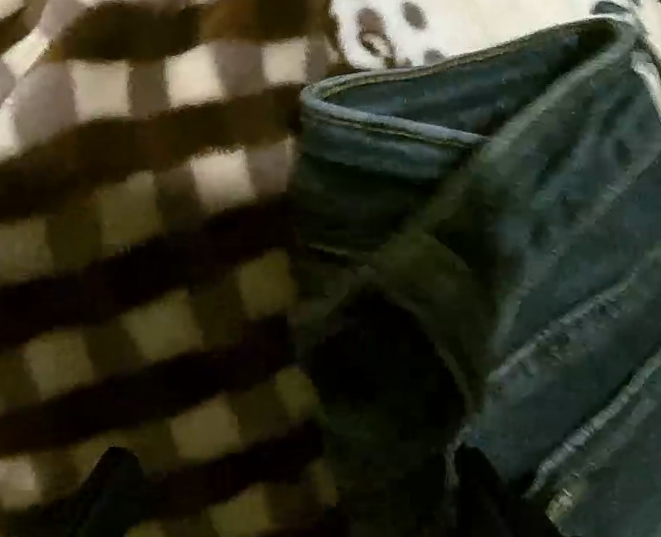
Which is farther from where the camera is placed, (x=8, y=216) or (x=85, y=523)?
(x=8, y=216)

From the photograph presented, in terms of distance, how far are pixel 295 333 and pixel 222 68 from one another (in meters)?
0.082

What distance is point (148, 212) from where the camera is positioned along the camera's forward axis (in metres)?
0.120

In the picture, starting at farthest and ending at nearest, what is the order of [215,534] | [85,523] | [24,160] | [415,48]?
[415,48] > [215,534] > [24,160] > [85,523]

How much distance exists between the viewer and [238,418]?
13.1 centimetres

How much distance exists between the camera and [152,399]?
4.80 inches

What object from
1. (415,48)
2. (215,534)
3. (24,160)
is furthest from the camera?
(415,48)

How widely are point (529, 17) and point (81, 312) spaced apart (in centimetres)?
22.7

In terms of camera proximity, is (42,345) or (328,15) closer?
(42,345)

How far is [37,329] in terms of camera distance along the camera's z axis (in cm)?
10.9

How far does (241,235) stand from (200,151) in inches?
1.07

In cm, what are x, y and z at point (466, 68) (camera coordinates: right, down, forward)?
(4.1, -6.1, 12.9)

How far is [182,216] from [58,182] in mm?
36

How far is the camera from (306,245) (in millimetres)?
135

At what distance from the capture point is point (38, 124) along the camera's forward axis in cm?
10.0

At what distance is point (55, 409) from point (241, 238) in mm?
73

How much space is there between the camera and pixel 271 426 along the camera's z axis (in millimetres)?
135

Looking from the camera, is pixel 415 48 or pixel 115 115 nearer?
pixel 115 115

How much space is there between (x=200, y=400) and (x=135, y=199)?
0.194 feet

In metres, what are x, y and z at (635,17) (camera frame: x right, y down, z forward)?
(0.198, -0.168, 0.226)

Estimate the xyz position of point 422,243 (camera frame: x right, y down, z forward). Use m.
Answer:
(0.023, -0.006, 0.116)

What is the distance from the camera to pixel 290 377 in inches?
5.43

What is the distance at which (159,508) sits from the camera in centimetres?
12.2
